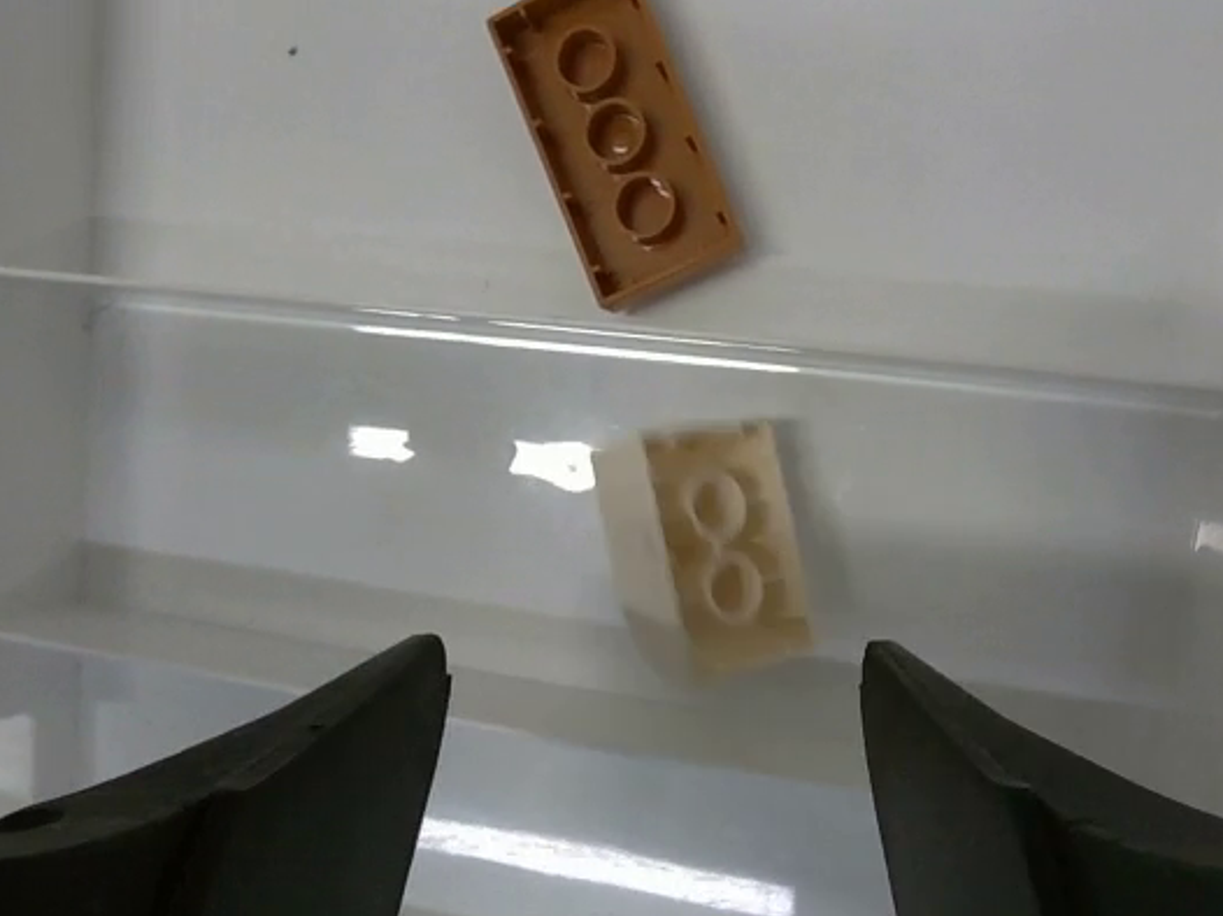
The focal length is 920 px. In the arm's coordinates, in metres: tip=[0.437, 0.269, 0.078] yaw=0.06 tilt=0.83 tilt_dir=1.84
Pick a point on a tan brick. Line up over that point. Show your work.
Tan brick: at (707, 547)
Going straight down, the gripper lands at: (690, 633)
Gap right in the picture ≈ 0.003 m
Gap up in the picture ≈ 0.016 m
Picture right, in the arm's axes = (cos(yaw), sin(yaw)) = (cos(0.06), sin(0.06)) = (0.998, 0.060)
Picture up, in the arm's axes = (-sin(yaw), cos(yaw)) = (-0.060, 0.998)
Move = gap right × picture right + gap up × picture up = 0.003 × (0.998, 0.060) + 0.016 × (-0.060, 0.998) = (0.002, 0.016) m
New position = tip + move = (0.437, 0.269) + (0.002, 0.016) = (0.439, 0.285) m
Distance to move = √(0.002² + 0.016²) = 0.016 m
Lined up before moving (within 0.02 m)? 0.016 < 0.02, so yes
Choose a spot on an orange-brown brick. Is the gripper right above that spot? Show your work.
Orange-brown brick: at (614, 145)
Going straight down, the gripper lands at: (690, 633)
Gap right in the picture ≈ -0.018 m
Gap up in the picture ≈ 0.097 m
Picture right, in the arm's axes = (cos(yaw), sin(yaw)) = (cos(0.06), sin(0.06)) = (0.998, 0.060)
Picture up, in the arm's axes = (-sin(yaw), cos(yaw)) = (-0.060, 0.998)
Move = gap right × picture right + gap up × picture up = -0.018 × (0.998, 0.060) + 0.097 × (-0.060, 0.998) = (-0.024, 0.096) m
New position = tip + move = (0.437, 0.269) + (-0.024, 0.096) = (0.413, 0.365) m
Distance to move = √((-0.024)² + 0.096²) = 0.099 m
Lined up (within 0.02 m)? 0.099 ≥ 0.02, so no
